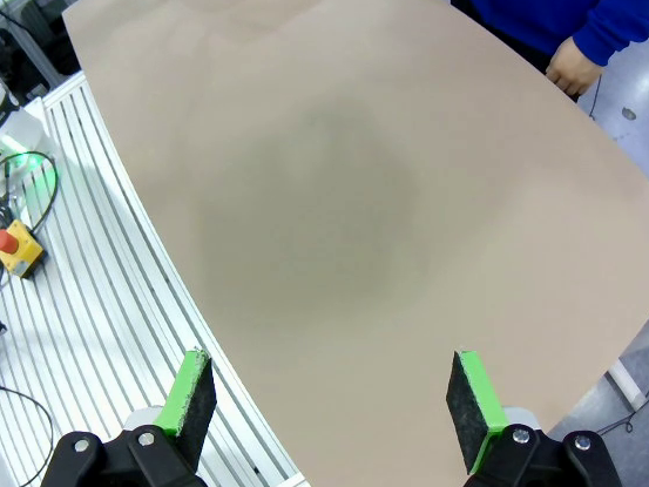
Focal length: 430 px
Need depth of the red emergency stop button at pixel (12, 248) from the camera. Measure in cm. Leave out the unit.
61.3
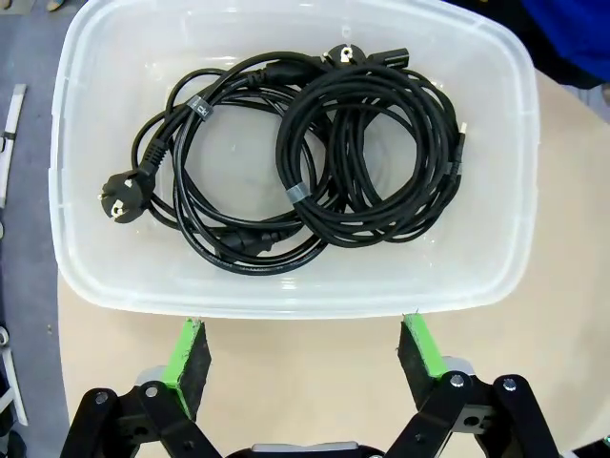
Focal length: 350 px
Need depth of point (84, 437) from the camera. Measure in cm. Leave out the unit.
6.8
